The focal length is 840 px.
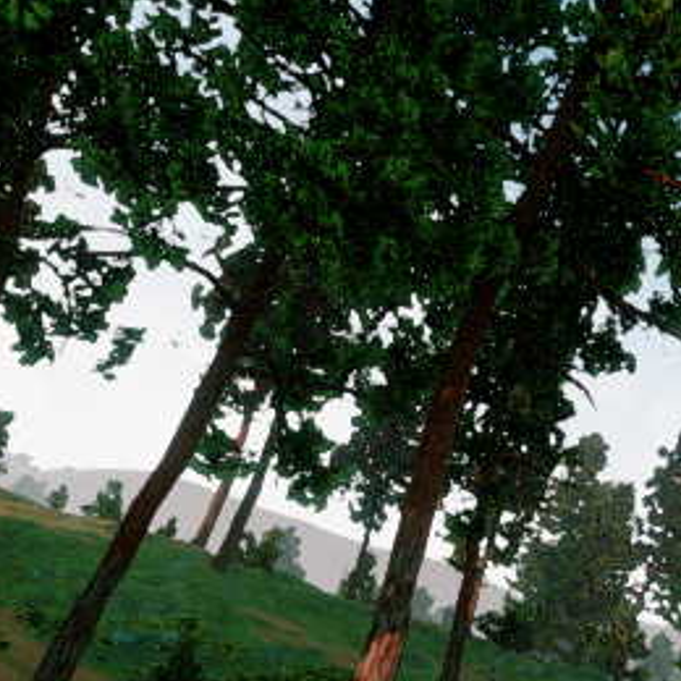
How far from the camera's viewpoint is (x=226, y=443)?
18332mm

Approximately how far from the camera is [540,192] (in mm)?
17622

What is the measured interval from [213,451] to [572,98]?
1072 cm

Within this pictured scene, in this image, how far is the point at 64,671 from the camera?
599 inches

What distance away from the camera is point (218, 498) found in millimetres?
61991

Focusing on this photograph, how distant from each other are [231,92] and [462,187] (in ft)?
13.9

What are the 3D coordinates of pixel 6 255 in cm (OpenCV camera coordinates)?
(-805, -180, 2419)

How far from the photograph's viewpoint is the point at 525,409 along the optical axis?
61.8 metres

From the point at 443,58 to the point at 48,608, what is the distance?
97.0 ft

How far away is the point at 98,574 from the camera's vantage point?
1579cm

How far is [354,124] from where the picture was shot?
14.7 m

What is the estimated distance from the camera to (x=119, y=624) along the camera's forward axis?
34955 millimetres

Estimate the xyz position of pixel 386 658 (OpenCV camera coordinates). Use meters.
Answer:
(0.76, 5.35, 13.51)

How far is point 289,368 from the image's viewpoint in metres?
19.2

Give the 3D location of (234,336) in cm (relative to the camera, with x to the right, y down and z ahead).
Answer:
(-185, 8, 1706)
